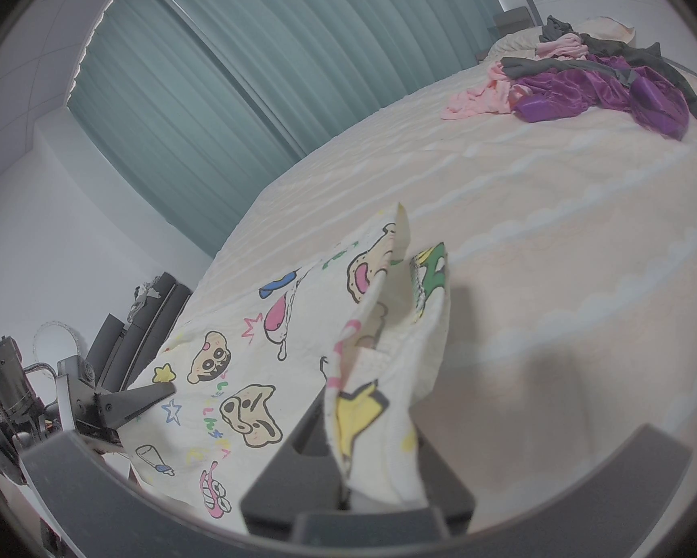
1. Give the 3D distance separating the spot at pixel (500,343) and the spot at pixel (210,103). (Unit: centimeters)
191.8 centimetres.
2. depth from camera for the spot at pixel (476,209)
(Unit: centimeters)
16.3 centimetres.
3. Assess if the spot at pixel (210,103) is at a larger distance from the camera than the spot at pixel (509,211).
Yes.
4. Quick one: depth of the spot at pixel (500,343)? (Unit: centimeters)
9.8 centimetres.
